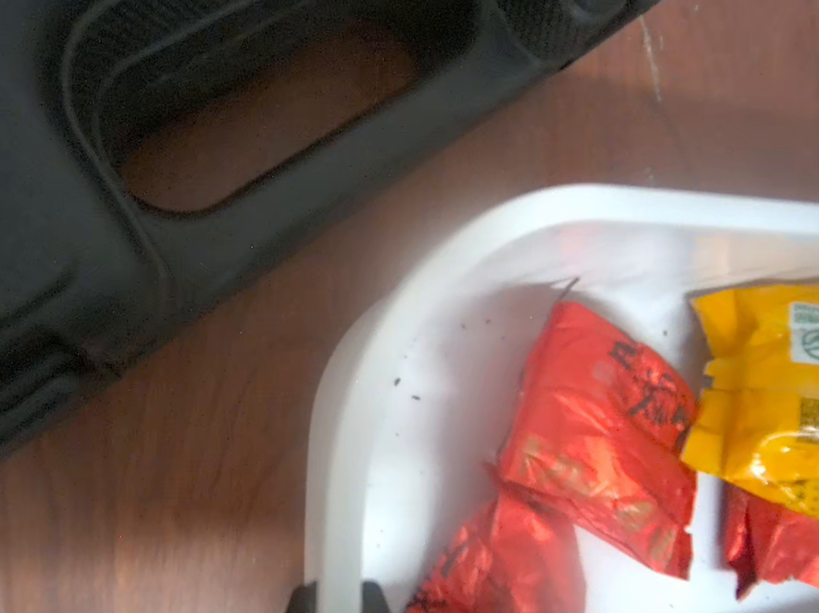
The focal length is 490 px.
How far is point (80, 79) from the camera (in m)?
0.076
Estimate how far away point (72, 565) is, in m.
0.122
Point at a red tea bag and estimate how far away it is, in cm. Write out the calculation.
Position in the image: (606, 409)
Edges: (572, 520), (667, 364)
Size in pixels = sqrt((667 - 572)^2 + (520 - 364)^2) = 183 px
Real size: about 5.2 cm
Distance = focal length * real size / size in pixels = 490 * 5.2 / 183 = 13.9 cm
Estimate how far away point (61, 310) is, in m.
0.067
